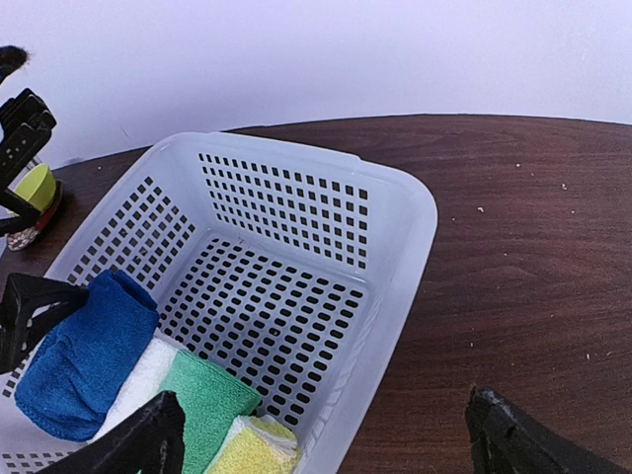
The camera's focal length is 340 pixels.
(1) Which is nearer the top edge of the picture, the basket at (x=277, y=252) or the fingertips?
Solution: The basket at (x=277, y=252).
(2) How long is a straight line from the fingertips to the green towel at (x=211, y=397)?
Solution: 117mm.
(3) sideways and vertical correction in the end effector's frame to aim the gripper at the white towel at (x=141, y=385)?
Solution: Left by 132mm and down by 95mm.
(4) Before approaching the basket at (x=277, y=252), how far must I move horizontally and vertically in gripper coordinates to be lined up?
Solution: Left by 42mm and down by 51mm.
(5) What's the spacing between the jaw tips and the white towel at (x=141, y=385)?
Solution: 181mm.
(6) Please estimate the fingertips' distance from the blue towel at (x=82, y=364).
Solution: 202mm.
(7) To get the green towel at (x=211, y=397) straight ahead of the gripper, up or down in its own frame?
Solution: Down.
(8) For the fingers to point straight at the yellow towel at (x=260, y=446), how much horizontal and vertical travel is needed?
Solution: Left by 35mm and down by 80mm.
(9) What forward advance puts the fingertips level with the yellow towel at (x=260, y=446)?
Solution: 33mm.
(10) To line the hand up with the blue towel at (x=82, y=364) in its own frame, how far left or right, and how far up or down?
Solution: Left by 174mm and down by 74mm.
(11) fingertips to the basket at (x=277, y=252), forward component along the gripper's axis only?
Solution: 214mm.
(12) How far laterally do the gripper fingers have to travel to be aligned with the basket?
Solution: Left by 42mm.
